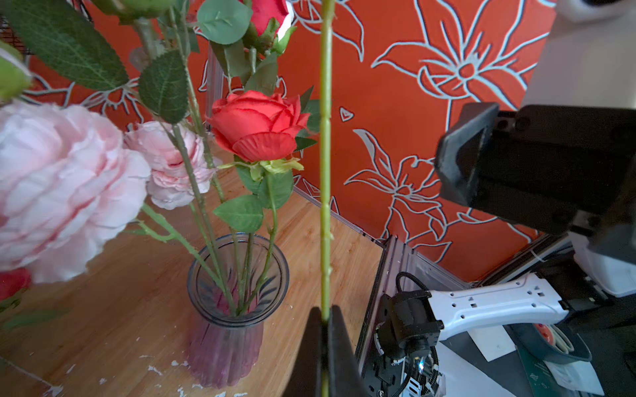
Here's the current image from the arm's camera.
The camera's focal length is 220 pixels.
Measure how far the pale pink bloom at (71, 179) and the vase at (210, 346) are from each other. ~10.0 in
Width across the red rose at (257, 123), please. ~2.6 in
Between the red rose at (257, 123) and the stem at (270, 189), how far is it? ~2.6 in
